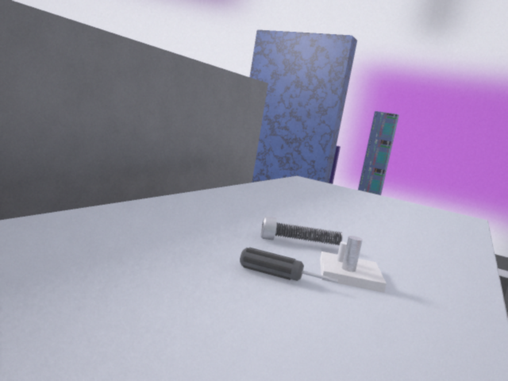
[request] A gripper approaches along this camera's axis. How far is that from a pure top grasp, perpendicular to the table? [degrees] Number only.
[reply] 79
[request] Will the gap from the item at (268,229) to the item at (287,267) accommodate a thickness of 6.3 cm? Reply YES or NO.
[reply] YES
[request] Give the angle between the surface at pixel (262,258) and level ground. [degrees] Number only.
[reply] 52
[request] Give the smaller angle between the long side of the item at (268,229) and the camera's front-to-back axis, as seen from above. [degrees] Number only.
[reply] 87
